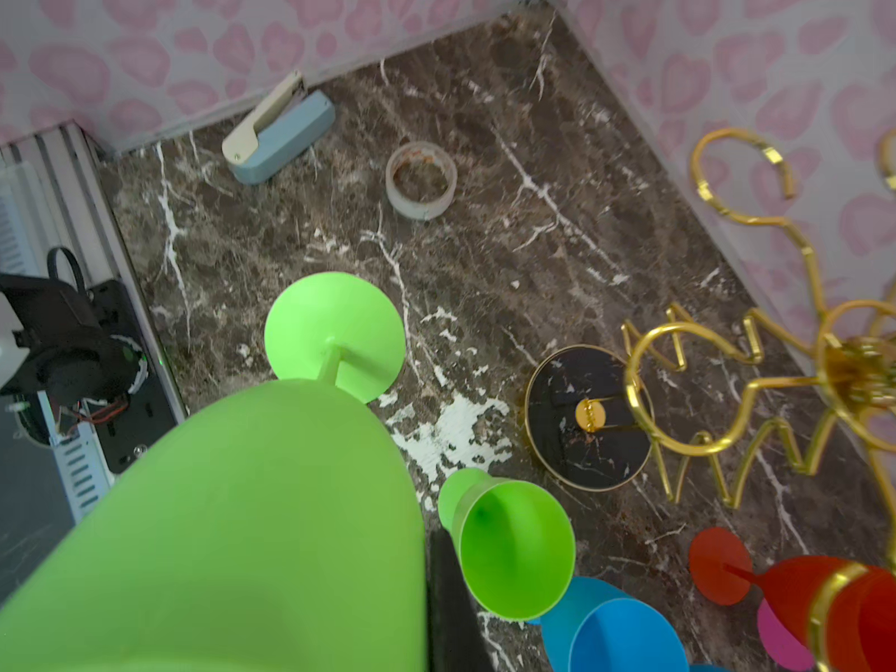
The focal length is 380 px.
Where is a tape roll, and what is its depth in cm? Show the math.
Pixel: (415, 152)
Edge pixels: (417, 219), (424, 142)
Span in the image = √((424 − 417)² + (219 − 142)²) = 77 px
Actual span ≈ 10.3 cm
Distance from the camera = focal length × actual span ÷ span in the image = 380 × 10.3 ÷ 77 = 50.8 cm
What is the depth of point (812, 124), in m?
0.418
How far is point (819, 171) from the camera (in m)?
0.428
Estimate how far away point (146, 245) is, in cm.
45.9
